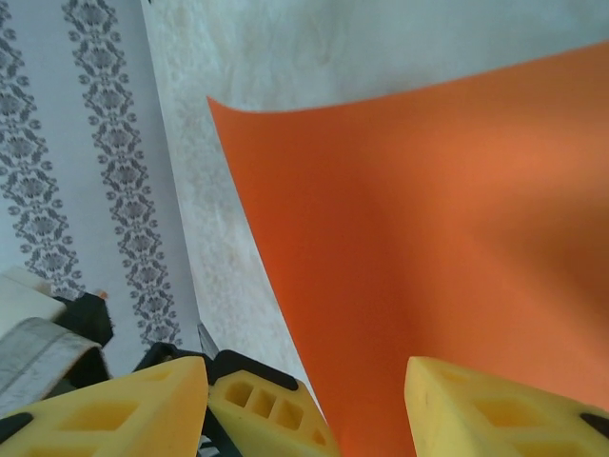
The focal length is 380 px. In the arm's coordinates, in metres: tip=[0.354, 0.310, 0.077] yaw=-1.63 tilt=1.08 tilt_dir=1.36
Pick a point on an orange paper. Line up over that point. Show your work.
Orange paper: pixel (430, 221)
Where the gripper would land: (482, 309)
Gap right in the image ~ -0.024 m
Gap up in the image ~ 0.024 m
Image right, in the arm's axes = (cos(yaw), sin(yaw)) = (cos(-1.63), sin(-1.63)) = (-0.059, -0.998)
Image up, in the arm's axes = (-sin(yaw), cos(yaw)) = (0.998, -0.059)
Move = gap right * image right + gap up * image up = -0.024 * (-0.059, -0.998) + 0.024 * (0.998, -0.059) = (0.025, 0.023) m
New position = tip + move = (0.354, 0.310) + (0.025, 0.023) = (0.379, 0.333) m
Length of the move = sqrt(0.025**2 + 0.023**2) = 0.034 m
Lined up before the move (within 0.02 m)? 0.034 >= 0.02, so no
